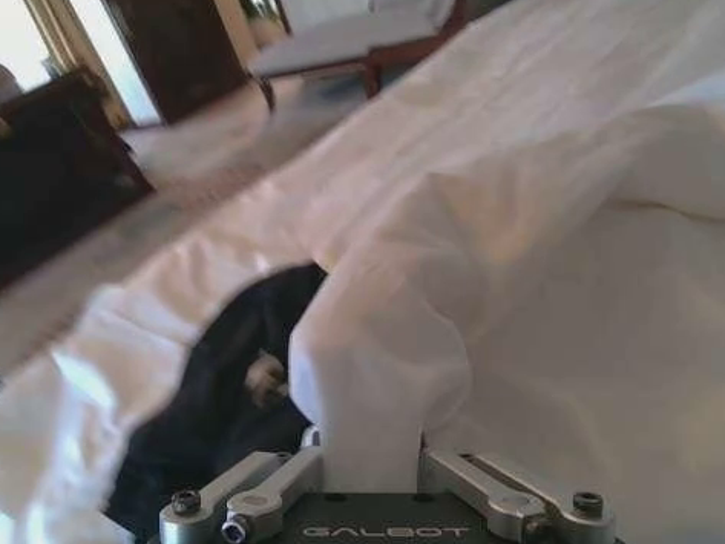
What's the camera's distance to the point at (0, 172)? Use metres. Digits only.

3.00

Say the depth of the point at (189, 400). Use metres. Digits only.

0.53

depth from camera for the point at (581, 40)
Use metres. Digits only.

1.14

Report the point-to-point distance between the point at (189, 400) and the point at (0, 172). Use metres. Digits only.

3.06

Give the range difference of the point at (82, 290) relative to the point at (512, 203). Use metres. Digits only.

2.31

